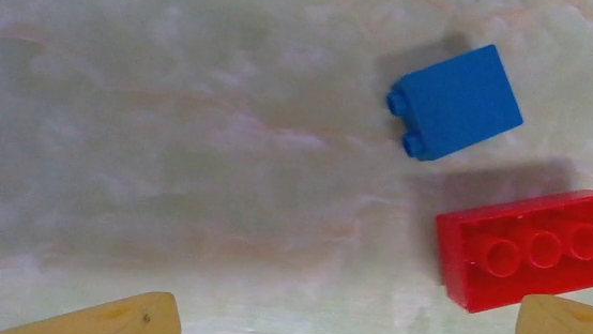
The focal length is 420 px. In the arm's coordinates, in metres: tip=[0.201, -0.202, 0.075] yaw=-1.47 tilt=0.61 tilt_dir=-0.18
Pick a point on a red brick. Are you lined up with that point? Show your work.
Red brick: at (534, 249)
Going straight down, the gripper lands at: (316, 251)
Offset right in the picture ≈ 0.074 m
Offset up in the picture ≈ 0.002 m
Picture right, in the arm's axes = (cos(yaw), sin(yaw)) = (cos(-1.47), sin(-1.47)) = (0.101, -0.995)
Picture up, in the arm's axes = (-sin(yaw), cos(yaw)) = (0.995, 0.101)
Move = offset right × picture right + offset up × picture up = 0.074 × (0.101, -0.995) + 0.002 × (0.995, 0.101) = (0.009, -0.073) m
Goal = tip + move = (0.201, -0.202) + (0.009, -0.073) = (0.210, -0.275) m
Length of the move = √(0.009² + (-0.073)²) = 0.074 m
Lined up (within 0.02 m)? 0.074 ≥ 0.02, so no
